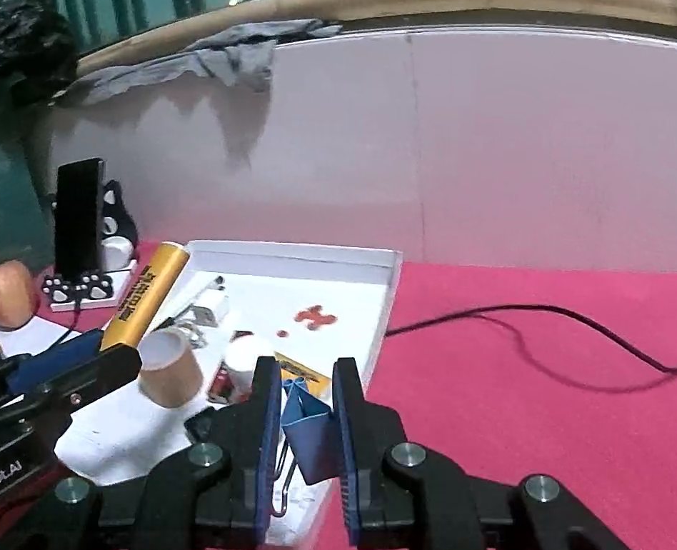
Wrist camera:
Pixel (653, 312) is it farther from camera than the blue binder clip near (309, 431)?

Yes.

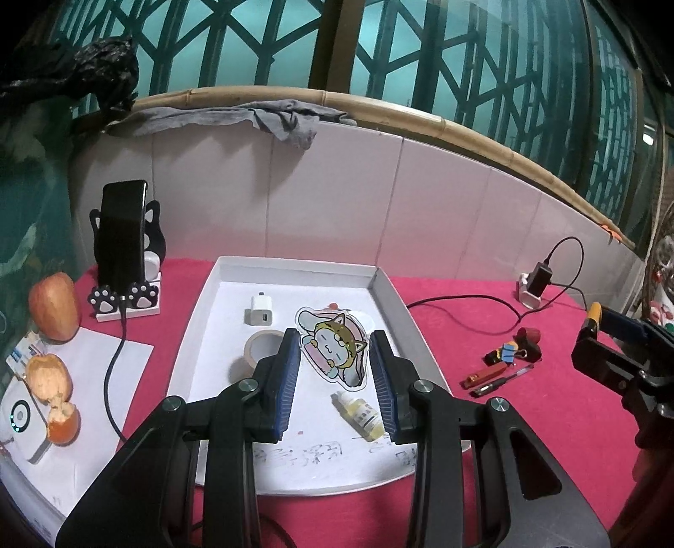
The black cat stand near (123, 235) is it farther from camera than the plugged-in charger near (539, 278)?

No.

